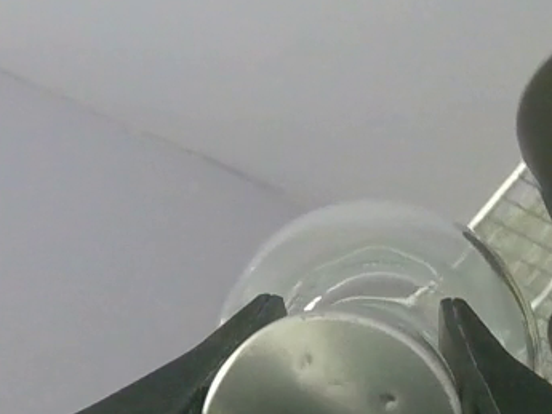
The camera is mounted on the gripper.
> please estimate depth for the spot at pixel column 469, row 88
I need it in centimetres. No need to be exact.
48 centimetres
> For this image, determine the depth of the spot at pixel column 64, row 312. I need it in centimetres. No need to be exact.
64 centimetres
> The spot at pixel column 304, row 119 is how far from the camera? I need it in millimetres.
589 millimetres
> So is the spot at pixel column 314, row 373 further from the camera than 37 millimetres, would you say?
yes
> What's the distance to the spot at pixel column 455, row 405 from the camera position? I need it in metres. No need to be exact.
0.09 metres
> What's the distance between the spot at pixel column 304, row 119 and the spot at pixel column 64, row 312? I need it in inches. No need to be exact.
11 inches
